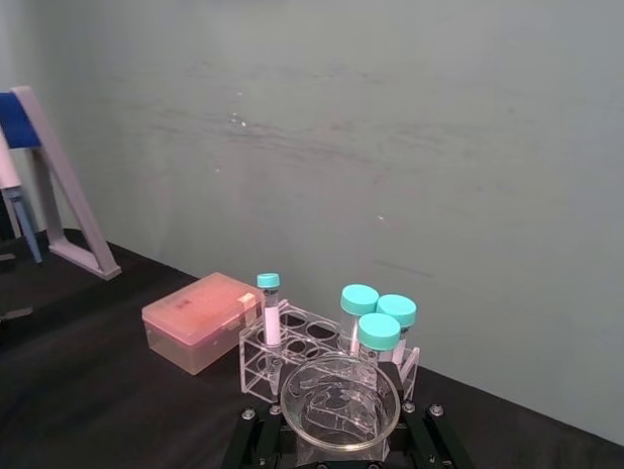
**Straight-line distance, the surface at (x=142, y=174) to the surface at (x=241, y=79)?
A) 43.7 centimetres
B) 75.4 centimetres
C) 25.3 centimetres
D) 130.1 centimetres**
A

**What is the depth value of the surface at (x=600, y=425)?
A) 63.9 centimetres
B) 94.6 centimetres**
A

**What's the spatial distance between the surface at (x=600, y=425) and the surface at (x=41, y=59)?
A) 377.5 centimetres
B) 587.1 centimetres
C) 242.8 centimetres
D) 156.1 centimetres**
D

